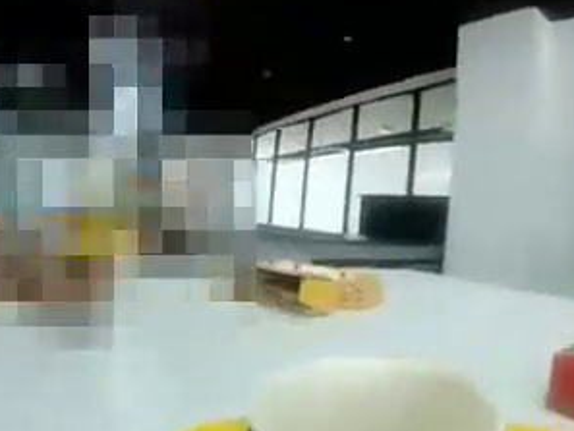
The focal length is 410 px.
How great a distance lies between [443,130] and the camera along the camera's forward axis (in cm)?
370.4

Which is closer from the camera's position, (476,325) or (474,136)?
(476,325)

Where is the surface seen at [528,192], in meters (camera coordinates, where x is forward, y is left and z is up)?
(2.359, -1.591, 0.168)

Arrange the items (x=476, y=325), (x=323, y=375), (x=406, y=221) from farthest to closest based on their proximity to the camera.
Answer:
(x=406, y=221)
(x=476, y=325)
(x=323, y=375)

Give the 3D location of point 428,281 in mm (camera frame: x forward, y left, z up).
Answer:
(933, -339, -161)

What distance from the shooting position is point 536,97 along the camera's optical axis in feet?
7.510

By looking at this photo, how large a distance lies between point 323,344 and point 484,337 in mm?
205

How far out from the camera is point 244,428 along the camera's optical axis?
0.329ft

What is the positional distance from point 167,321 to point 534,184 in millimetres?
2587

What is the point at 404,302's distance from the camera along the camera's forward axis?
0.656 metres

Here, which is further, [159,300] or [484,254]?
[484,254]

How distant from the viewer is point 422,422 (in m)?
0.104

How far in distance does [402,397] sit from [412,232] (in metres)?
3.648

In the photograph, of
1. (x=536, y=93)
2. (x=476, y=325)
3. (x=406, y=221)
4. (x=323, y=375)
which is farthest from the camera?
(x=406, y=221)

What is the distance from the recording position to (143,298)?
20.95 inches

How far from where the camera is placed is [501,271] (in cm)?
248.8

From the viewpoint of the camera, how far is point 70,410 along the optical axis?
0.201 m

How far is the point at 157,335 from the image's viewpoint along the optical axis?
0.380m

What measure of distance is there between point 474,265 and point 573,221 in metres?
0.785

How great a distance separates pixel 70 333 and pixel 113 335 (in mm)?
45

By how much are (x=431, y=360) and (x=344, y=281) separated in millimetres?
224

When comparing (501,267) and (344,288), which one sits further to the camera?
(501,267)

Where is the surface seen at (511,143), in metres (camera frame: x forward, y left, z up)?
(2.466, -1.522, 0.514)
